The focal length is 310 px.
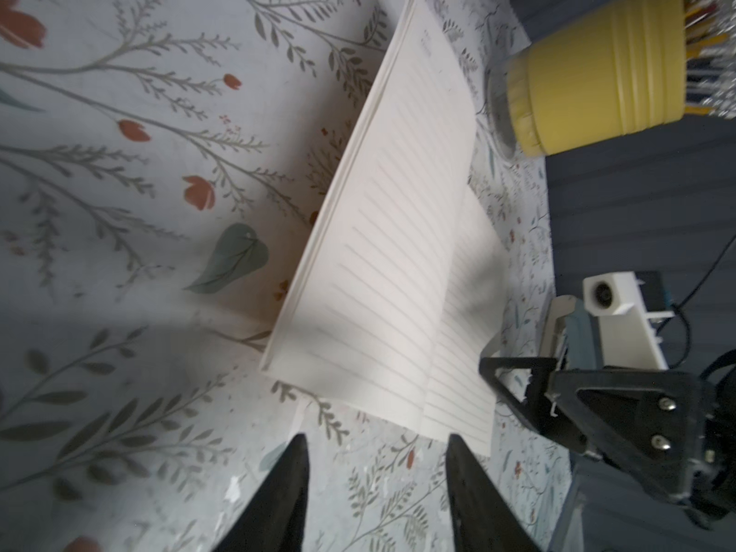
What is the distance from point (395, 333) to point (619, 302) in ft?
0.619

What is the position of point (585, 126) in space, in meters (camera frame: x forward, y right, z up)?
(0.298, 0.214, 0.138)

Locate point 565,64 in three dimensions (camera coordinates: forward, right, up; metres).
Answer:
(0.285, 0.186, 0.186)

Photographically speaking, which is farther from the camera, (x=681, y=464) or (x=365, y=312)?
(x=681, y=464)

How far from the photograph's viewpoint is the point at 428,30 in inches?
7.55

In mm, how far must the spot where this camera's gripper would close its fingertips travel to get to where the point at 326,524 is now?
81

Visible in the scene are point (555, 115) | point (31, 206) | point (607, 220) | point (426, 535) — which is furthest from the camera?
point (607, 220)

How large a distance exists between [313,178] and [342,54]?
7.6 centimetres

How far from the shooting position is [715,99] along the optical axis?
244 mm

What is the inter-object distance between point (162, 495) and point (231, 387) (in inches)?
1.36

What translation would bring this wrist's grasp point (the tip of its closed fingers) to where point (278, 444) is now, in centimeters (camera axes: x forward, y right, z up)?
(3.6, -4.0, -1.6)

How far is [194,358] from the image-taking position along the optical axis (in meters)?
0.110

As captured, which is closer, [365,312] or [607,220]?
[365,312]

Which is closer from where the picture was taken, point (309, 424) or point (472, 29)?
point (309, 424)

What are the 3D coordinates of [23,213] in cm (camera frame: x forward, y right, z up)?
(8.3, -9.0, 1.5)

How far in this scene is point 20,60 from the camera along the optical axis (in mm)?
84

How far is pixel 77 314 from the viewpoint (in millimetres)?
89

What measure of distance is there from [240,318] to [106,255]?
45 millimetres

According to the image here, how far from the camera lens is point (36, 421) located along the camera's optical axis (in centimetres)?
8.2

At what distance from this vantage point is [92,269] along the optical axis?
0.092 metres

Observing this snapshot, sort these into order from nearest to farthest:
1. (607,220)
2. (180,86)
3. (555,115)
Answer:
(180,86)
(555,115)
(607,220)

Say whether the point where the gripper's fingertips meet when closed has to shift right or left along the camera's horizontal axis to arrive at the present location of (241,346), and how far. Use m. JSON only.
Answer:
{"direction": "left", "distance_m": 0.052}

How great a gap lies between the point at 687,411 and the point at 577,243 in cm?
46.7

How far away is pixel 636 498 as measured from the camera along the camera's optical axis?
1.666 feet

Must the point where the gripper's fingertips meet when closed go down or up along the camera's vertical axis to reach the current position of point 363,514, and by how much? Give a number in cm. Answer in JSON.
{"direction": "down", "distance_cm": 6.7}

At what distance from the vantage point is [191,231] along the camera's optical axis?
0.112 m

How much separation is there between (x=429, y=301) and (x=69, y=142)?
0.160 metres
